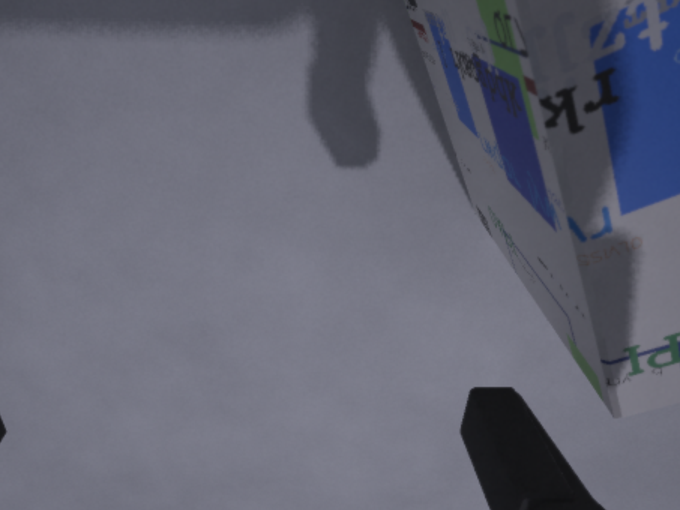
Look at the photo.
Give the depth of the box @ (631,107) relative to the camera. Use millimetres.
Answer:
55
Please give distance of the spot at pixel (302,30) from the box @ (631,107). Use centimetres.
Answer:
8.1
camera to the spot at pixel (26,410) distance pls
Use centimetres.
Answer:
16.9
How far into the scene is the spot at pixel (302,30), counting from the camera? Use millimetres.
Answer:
117
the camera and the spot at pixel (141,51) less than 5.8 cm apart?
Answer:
No
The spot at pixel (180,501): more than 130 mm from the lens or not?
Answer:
Yes
